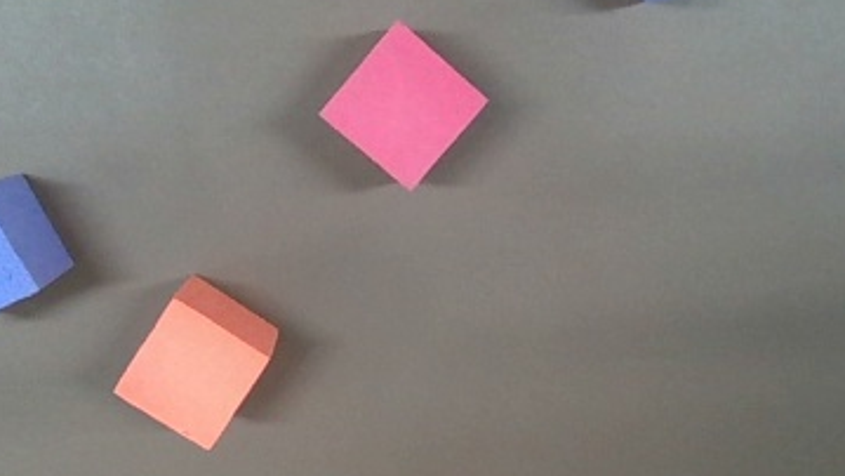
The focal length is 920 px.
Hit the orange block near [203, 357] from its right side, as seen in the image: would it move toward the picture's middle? no
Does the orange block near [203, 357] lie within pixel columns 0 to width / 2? yes
